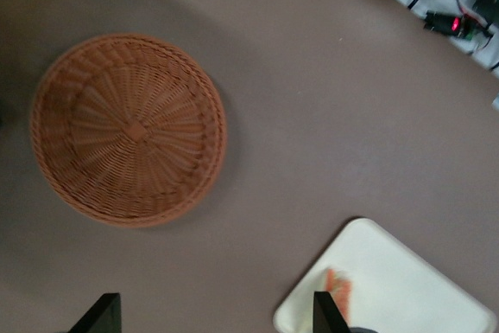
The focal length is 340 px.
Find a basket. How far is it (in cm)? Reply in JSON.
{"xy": [129, 130], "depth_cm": 54.4}
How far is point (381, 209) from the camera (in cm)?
60.8
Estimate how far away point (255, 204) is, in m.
0.591
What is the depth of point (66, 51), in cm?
53.3
